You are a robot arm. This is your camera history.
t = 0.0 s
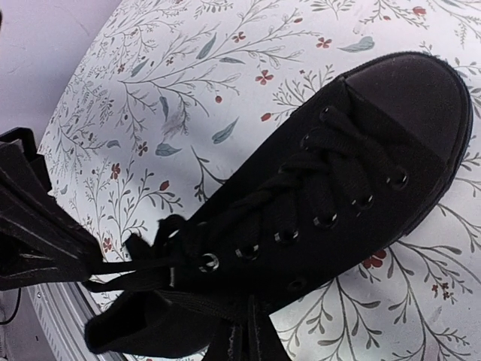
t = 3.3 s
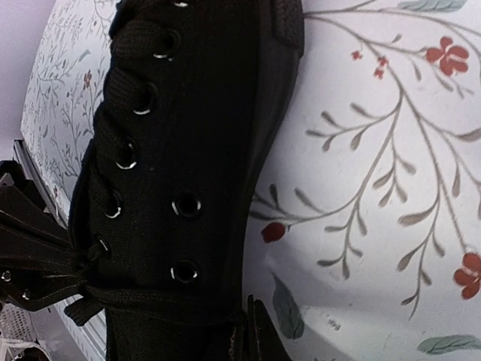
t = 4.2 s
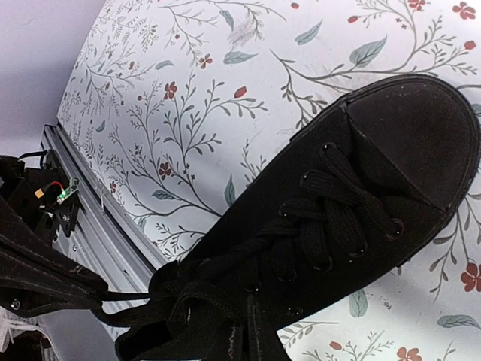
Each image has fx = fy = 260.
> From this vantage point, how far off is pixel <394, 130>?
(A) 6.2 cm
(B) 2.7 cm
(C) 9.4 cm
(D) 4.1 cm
C
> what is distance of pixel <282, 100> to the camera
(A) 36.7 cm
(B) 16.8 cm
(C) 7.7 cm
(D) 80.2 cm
B
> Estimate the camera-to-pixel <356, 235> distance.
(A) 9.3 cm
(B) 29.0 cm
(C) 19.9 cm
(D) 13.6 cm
A
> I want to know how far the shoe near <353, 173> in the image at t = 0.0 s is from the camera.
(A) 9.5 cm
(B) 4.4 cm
A
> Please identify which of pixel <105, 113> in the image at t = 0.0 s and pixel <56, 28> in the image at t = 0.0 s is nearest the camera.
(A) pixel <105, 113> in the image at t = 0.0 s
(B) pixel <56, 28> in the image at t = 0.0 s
A
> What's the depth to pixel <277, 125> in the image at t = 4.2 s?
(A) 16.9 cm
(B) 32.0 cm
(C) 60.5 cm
A
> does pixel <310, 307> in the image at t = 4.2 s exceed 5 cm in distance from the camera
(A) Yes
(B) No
A
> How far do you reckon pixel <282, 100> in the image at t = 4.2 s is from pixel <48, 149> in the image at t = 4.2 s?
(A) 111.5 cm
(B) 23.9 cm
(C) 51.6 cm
C
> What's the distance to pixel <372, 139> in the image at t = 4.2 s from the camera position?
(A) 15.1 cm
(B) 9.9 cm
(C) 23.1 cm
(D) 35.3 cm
B
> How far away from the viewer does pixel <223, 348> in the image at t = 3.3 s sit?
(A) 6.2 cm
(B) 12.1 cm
A
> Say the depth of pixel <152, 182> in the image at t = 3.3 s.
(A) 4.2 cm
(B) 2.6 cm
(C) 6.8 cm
C
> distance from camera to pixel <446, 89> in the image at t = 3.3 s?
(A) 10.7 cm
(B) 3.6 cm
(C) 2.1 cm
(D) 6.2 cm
D
